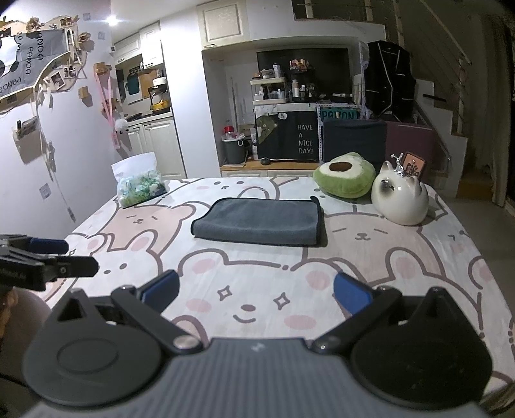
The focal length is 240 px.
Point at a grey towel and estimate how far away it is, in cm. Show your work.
Location: (235, 219)
Opposite edges: (193, 221), (322, 221)
Apparent size = 322 - 193 = 129 px
Physical size ≈ 30.1 cm
Depth = focal length × physical size / apparent size = 240 × 30.1 / 129 = 56.0 cm
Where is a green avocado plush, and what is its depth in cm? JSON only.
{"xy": [347, 176], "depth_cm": 58.7}
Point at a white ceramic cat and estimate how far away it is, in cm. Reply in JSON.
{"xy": [399, 196], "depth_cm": 48.4}
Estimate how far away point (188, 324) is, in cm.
35.3
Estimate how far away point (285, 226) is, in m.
0.54
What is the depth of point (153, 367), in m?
0.04
